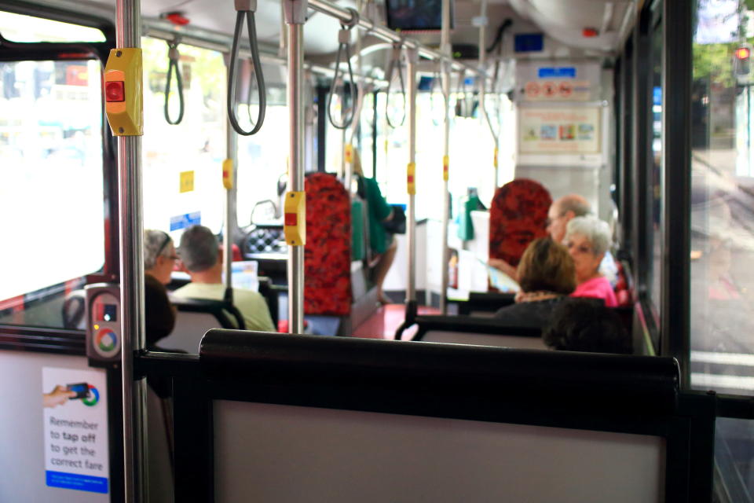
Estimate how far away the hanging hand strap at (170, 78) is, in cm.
374.4
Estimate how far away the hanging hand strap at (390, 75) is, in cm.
358.4
